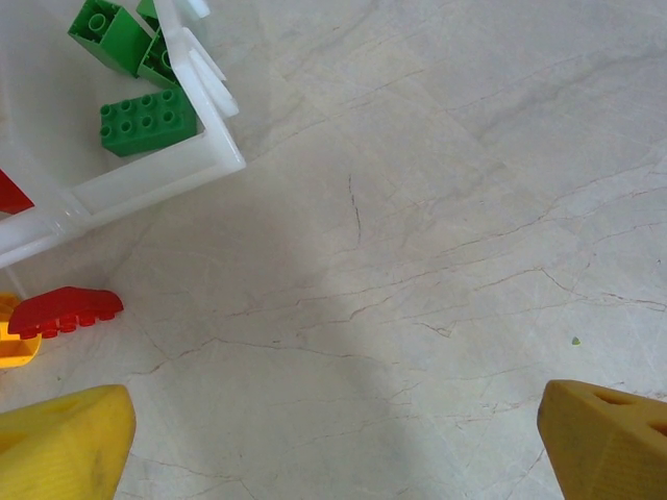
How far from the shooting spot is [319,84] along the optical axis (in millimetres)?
280

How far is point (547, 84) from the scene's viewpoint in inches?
9.66

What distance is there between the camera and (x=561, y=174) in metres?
0.235

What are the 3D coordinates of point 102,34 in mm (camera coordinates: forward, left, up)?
(277, 154, 148)

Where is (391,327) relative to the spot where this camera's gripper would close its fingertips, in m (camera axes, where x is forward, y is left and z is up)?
(0.149, -0.036, -0.010)

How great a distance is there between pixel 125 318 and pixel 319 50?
0.230 m

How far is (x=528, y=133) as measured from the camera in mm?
243

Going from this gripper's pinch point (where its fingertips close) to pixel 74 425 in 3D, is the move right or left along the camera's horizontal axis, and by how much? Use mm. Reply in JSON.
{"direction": "left", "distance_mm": 47}

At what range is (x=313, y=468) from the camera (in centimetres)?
23.8

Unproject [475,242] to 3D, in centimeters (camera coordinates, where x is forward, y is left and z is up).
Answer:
(23.9, -8.6, 0.5)

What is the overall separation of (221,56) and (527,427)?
0.314m

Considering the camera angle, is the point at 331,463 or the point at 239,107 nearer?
the point at 331,463

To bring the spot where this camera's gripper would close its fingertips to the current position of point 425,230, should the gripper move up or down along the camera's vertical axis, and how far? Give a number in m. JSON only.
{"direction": "up", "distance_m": 0.047}

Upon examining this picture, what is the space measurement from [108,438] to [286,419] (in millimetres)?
175

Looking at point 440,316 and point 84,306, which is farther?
point 84,306

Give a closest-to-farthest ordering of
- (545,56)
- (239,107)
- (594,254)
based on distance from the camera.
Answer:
(594,254)
(545,56)
(239,107)

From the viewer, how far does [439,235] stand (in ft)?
0.802

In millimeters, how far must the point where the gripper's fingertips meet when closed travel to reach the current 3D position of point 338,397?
157

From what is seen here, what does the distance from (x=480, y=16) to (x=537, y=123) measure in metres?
0.083

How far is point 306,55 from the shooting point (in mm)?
286

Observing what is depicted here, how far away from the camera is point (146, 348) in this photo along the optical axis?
10.84 inches

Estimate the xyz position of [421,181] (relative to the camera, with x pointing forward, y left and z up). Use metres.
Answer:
(0.253, -0.057, 0.043)

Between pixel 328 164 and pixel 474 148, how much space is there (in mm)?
91

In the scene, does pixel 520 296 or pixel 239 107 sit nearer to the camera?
pixel 520 296

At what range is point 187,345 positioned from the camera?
0.269m

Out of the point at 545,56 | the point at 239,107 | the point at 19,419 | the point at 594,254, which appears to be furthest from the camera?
the point at 239,107

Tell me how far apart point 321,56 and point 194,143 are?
118 mm
